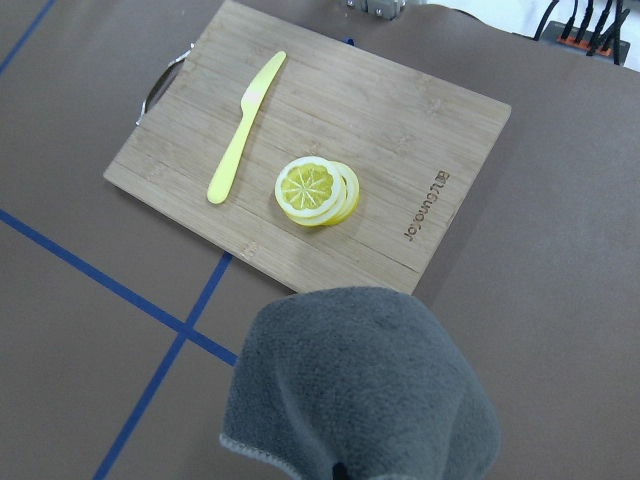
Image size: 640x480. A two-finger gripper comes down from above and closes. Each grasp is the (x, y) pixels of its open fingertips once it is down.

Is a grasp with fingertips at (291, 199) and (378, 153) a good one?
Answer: No

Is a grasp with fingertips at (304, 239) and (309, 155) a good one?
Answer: Yes

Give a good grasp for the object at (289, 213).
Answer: [[276, 217], [364, 173]]

